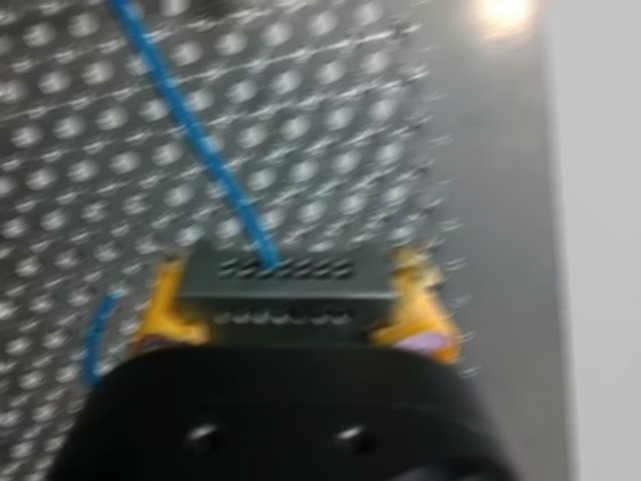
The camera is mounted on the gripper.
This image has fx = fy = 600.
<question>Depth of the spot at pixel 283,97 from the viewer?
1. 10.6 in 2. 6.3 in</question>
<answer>1. 10.6 in</answer>
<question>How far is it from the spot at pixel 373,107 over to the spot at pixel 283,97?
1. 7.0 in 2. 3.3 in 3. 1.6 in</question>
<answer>3. 1.6 in</answer>
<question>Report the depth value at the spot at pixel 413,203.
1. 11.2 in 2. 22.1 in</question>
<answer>1. 11.2 in</answer>
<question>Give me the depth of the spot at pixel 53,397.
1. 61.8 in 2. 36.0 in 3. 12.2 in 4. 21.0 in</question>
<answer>3. 12.2 in</answer>
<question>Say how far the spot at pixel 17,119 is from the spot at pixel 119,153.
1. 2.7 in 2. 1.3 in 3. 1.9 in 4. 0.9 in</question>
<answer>3. 1.9 in</answer>
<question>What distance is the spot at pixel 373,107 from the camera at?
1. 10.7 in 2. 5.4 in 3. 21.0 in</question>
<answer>1. 10.7 in</answer>
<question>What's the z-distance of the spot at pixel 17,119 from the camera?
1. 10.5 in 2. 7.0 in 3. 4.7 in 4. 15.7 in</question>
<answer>1. 10.5 in</answer>
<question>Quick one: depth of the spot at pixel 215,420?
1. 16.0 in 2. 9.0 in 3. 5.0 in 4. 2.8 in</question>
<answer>4. 2.8 in</answer>
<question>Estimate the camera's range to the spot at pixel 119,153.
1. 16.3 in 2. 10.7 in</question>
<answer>2. 10.7 in</answer>
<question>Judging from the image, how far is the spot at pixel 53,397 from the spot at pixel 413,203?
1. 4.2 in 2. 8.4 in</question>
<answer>2. 8.4 in</answer>
